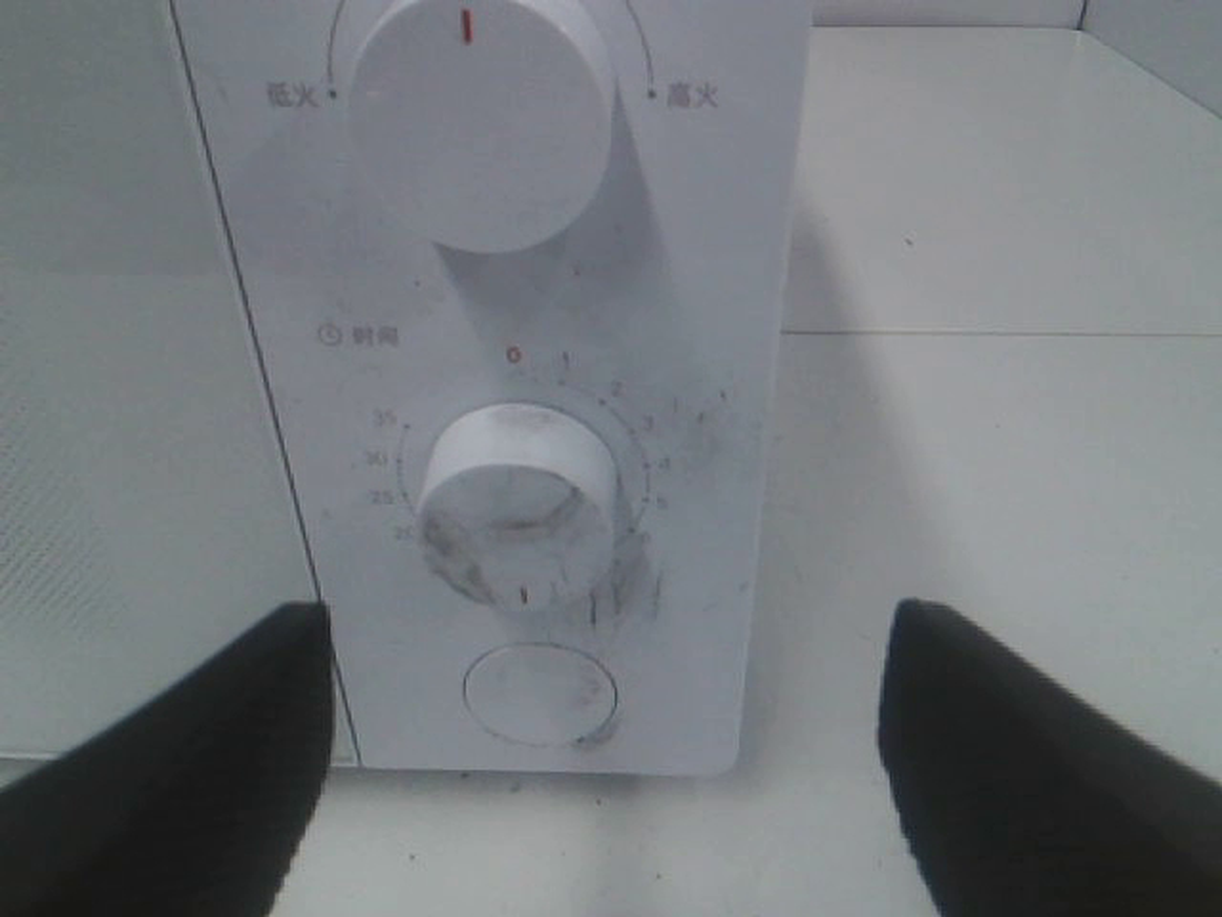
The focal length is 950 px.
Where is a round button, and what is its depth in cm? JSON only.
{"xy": [541, 692], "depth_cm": 22.0}
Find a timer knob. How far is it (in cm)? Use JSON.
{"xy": [518, 509], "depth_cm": 16.9}
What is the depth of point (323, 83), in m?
0.146
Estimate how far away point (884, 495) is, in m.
0.353
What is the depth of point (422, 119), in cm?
13.1
